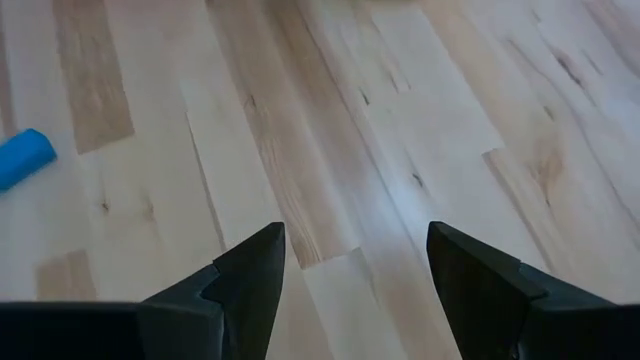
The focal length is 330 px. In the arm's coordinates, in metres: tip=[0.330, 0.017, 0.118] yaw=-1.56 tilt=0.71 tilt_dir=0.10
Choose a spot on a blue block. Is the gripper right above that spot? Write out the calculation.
Blue block: at (27, 153)
Spot straight below the gripper: (352, 268)
Gap right in the picture ≈ -0.238 m
Gap up in the picture ≈ 0.082 m
Picture right, in the arm's axes = (cos(yaw), sin(yaw)) = (cos(-1.56), sin(-1.56)) = (0.011, -1.000)
Picture up, in the arm's axes = (-sin(yaw), cos(yaw)) = (1.000, 0.011)
Move = gap right × picture right + gap up × picture up = -0.238 × (0.011, -1.000) + 0.082 × (1.000, 0.011) = (0.079, 0.239) m
Goal = tip + move = (0.330, 0.017) + (0.079, 0.239) = (0.409, 0.256) m
Distance to move = √(0.079² + 0.239²) = 0.252 m
Lined up (within 0.02 m)? 0.252 ≥ 0.02, so no
